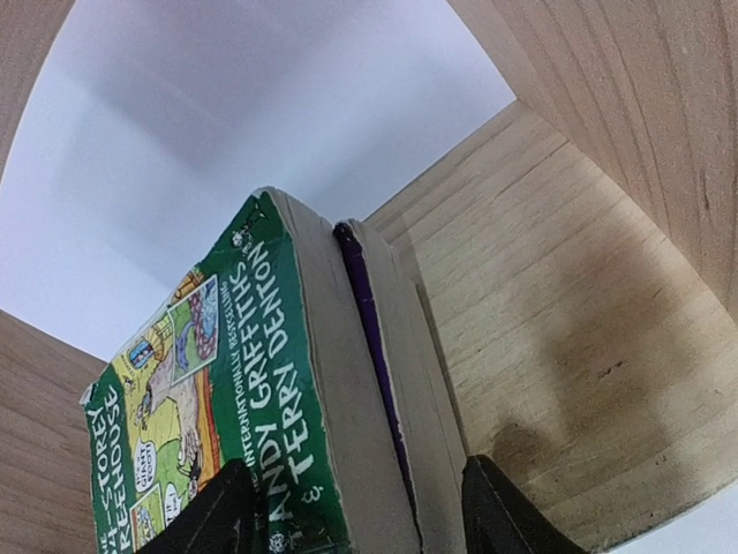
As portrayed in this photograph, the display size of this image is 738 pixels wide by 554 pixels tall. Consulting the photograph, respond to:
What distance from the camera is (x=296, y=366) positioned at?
4.10 inches

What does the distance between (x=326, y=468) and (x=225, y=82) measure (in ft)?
1.079

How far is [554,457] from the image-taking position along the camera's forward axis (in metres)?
0.102

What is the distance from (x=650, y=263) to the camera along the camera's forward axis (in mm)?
106

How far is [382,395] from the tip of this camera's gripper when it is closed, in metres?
0.028

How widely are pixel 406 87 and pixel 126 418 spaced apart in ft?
1.097

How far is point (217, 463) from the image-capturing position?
11.3cm

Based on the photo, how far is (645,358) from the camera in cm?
9.6

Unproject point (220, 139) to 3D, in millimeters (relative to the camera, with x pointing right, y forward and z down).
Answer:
(-133, 345, -132)

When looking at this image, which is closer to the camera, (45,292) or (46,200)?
(46,200)

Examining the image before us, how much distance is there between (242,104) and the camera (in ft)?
1.062

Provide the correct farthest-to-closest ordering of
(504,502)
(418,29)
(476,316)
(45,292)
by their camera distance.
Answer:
(45,292)
(418,29)
(476,316)
(504,502)

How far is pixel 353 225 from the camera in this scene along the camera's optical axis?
156mm

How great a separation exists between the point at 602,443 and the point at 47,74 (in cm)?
46.9

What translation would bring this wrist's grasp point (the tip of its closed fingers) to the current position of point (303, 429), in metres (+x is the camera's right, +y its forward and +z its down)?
(-0.014, 0.000, -0.014)

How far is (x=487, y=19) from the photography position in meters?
0.125

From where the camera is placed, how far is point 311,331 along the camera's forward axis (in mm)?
108

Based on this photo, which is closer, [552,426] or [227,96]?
[552,426]

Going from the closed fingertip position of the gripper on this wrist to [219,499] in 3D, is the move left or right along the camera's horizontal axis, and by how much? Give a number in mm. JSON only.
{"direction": "left", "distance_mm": 30}

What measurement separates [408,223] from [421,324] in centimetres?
7.0

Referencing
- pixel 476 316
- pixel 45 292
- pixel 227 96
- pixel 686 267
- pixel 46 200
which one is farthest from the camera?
pixel 45 292

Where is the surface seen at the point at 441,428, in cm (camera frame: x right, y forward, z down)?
(2.6, 12.1, 4.9)

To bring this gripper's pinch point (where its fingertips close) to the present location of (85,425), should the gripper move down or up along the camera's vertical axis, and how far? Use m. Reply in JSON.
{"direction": "down", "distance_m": 0.068}

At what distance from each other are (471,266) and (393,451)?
0.088 metres

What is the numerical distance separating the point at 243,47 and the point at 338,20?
8.3 centimetres

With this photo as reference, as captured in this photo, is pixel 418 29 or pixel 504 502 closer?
pixel 504 502

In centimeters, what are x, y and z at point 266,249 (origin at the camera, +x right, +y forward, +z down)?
(-3.3, 13.6, -1.0)
